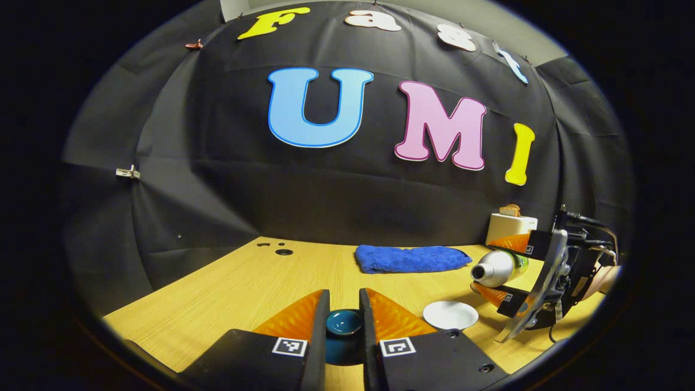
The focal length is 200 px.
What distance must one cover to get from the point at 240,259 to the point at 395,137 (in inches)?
23.28

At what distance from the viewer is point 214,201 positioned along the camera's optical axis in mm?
548

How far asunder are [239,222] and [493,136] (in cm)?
102.9

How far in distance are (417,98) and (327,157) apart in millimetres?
378

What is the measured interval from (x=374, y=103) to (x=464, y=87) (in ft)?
1.333

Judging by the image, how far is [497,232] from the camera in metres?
0.586

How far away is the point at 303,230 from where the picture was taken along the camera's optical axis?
633mm

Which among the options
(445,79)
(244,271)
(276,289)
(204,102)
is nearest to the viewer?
(276,289)

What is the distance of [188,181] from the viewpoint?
1.616 feet

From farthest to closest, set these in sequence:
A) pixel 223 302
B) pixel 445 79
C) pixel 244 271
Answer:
pixel 445 79 > pixel 244 271 > pixel 223 302

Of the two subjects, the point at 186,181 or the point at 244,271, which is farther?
the point at 186,181

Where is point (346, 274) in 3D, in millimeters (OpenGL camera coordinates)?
(-1, -208, -415)

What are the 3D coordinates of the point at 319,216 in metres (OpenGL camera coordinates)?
(-0.092, -0.077, -0.620)

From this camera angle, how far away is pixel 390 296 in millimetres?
312

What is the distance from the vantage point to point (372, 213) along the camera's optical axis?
0.620 metres

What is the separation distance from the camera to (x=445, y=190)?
1.997ft

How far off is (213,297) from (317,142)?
0.512 meters

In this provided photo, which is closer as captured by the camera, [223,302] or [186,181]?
[223,302]

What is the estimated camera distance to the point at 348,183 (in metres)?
0.595

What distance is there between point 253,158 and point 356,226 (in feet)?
1.366

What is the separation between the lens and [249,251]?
0.477 m

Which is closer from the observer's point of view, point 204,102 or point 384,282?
point 384,282

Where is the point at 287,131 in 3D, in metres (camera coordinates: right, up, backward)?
(-0.176, 0.217, -0.529)
